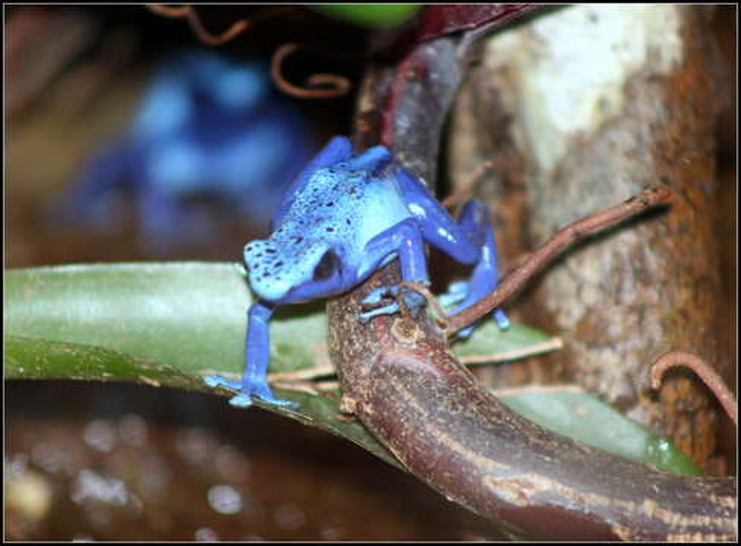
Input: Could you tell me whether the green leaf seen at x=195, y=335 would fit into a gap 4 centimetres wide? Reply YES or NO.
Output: YES
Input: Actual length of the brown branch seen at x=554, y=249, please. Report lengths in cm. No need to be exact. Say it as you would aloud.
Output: four centimetres
